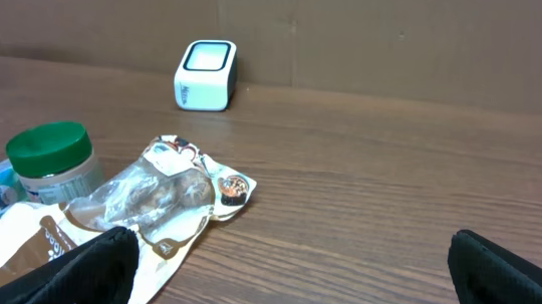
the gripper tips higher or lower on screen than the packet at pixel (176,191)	Lower.
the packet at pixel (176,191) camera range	32.4 cm.
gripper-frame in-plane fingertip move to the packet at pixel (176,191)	Left by 12.0 cm, down by 12.4 cm.
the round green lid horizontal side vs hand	Left.
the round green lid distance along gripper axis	19.0 cm.
